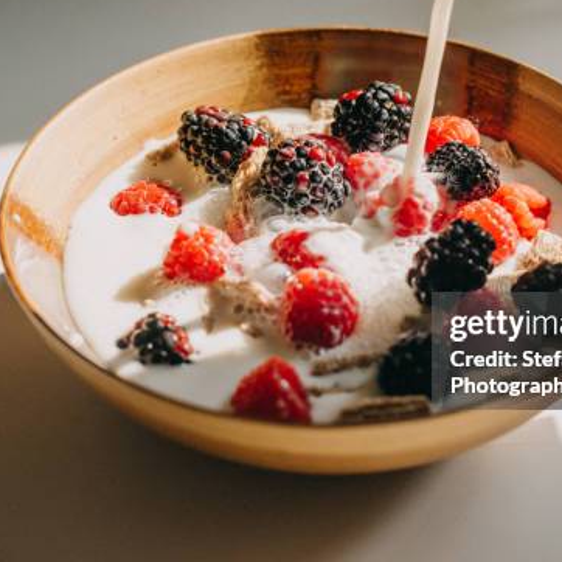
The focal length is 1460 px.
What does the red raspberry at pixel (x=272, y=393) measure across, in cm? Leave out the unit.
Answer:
1.7
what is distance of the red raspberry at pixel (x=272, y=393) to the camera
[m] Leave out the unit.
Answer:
0.333
